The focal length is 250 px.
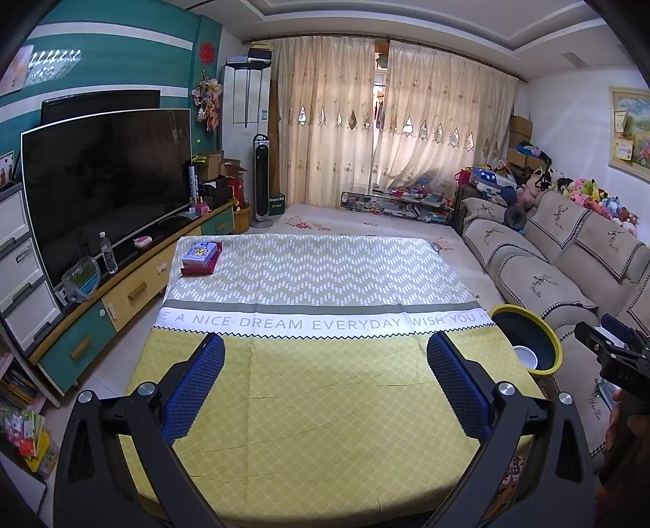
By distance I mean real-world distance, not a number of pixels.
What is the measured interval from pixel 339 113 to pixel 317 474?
3.014 metres

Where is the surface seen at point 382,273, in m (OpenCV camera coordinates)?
(0.124, 0.012, 0.509)

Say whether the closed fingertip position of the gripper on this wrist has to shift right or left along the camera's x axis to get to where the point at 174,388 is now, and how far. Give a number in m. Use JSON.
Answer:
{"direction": "left", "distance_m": 0.049}

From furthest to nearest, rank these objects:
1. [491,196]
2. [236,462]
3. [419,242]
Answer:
1. [491,196]
2. [419,242]
3. [236,462]

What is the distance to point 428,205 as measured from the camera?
98.22 inches

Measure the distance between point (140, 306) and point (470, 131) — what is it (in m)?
3.509

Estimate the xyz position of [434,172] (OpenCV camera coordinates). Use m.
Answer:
(1.317, -1.121, 2.603)

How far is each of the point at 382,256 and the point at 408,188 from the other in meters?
2.483

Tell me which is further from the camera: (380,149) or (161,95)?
(380,149)

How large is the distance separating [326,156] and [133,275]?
2.373 metres

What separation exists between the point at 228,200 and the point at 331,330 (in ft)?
6.756

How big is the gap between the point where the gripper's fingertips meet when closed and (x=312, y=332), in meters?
0.234

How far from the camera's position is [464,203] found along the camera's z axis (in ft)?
6.812

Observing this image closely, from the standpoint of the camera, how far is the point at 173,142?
1.484m

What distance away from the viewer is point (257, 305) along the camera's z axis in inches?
15.60

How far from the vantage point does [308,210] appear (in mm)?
2560

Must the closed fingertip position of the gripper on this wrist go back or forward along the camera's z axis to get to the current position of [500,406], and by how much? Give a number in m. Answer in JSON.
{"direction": "back", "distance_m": 0.076}

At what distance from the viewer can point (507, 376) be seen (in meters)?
0.277

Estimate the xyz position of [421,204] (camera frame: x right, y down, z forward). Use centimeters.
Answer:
(107.5, -68.3, 252.0)

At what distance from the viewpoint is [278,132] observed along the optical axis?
2.629 meters

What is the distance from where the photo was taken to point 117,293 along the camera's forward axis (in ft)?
3.244

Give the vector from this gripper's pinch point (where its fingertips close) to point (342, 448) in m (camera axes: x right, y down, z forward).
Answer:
(0.021, 0.151, 0.076)

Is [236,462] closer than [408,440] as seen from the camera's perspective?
Yes

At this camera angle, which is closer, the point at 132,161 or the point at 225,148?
the point at 132,161

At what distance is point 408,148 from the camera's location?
254.9 centimetres

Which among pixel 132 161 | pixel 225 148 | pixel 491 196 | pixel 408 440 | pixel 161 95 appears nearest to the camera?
pixel 408 440

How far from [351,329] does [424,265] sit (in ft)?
0.912
